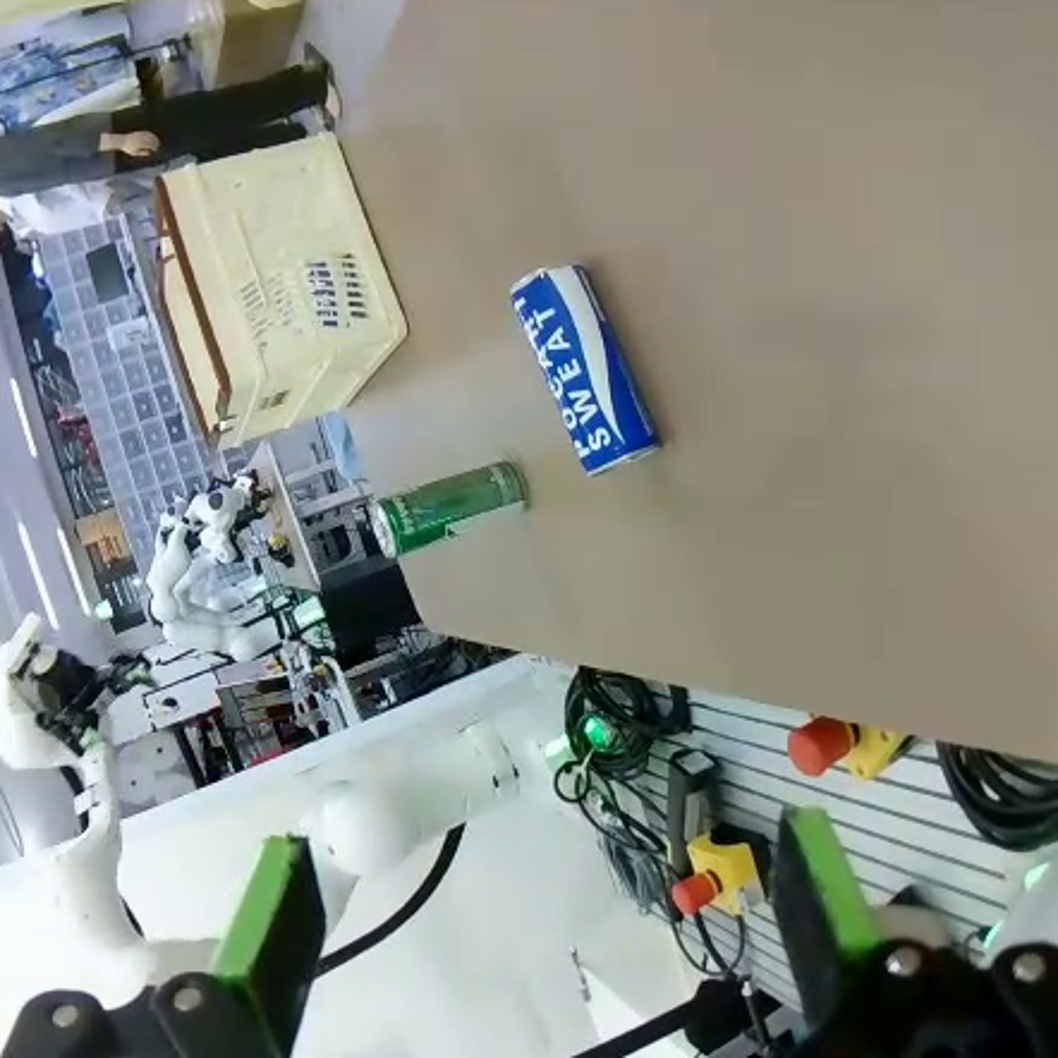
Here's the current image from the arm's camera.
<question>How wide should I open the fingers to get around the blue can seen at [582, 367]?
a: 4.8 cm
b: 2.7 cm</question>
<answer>a</answer>
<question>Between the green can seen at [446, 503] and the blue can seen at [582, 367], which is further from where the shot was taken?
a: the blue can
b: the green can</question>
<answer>b</answer>
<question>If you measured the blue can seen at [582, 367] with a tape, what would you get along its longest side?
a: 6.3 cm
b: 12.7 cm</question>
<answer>b</answer>
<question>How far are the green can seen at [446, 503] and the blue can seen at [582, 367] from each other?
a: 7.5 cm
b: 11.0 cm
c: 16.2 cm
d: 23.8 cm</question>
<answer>d</answer>
